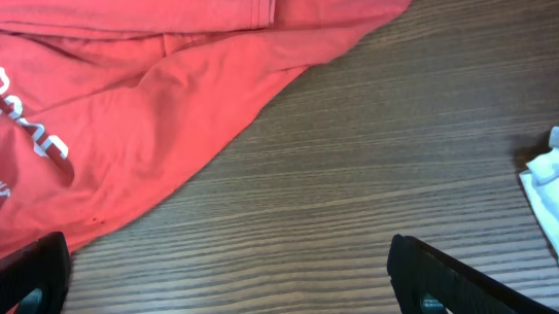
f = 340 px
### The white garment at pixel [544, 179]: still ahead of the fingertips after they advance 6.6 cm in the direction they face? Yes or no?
yes

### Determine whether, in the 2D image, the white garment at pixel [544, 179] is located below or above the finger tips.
In the 2D image, the white garment at pixel [544, 179] is above the finger tips.

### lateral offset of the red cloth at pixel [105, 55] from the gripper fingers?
Best guess: 123 mm left.

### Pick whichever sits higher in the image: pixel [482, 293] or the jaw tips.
The jaw tips are higher in the image.

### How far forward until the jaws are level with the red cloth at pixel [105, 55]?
It's 237 mm.

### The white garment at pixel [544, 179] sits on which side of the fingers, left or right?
Right, judging by the image.

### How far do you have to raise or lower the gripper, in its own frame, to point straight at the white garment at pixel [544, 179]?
Move the gripper 64 mm down.

